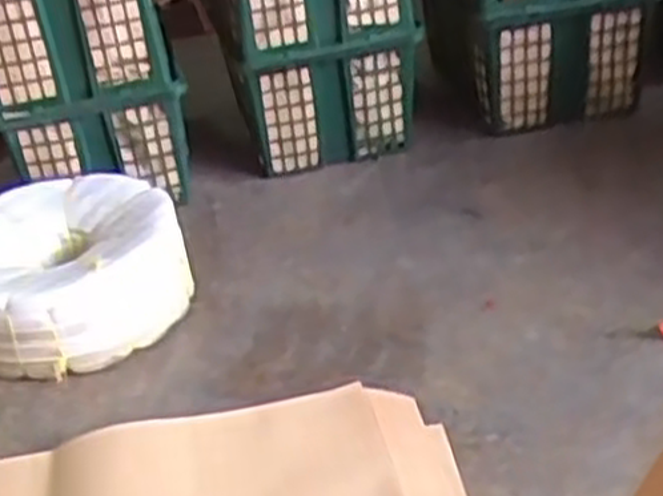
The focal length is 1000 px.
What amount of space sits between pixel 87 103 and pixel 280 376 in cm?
59.5

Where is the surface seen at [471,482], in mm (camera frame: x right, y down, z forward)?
(147, 246, 1064)

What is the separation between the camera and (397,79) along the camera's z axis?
182.2 cm

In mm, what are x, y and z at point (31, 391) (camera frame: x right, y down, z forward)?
(-395, 189, 1292)

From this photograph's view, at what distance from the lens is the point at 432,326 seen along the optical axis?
1.351m

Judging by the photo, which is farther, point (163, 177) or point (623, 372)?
point (163, 177)

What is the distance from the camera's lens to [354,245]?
5.074 ft

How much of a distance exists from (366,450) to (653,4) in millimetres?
1135

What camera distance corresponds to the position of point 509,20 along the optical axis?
1.787 meters

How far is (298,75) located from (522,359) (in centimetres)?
72.1

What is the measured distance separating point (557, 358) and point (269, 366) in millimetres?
361

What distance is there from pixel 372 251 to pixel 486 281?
18.3 centimetres

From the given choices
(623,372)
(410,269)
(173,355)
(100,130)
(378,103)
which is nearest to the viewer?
(623,372)

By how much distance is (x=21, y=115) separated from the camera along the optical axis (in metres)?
1.587

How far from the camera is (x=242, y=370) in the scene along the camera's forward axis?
1301mm

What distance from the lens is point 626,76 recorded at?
187.9cm

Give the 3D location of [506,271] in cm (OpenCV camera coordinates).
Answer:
(24.8, 3.5, 145.4)

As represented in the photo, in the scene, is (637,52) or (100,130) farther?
(637,52)

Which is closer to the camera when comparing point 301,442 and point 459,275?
point 301,442

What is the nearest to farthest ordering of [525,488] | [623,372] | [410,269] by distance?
[525,488] < [623,372] < [410,269]

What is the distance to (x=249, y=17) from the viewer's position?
1715 mm

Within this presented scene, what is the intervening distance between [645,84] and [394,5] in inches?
19.37

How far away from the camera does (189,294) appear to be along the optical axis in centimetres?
146.1
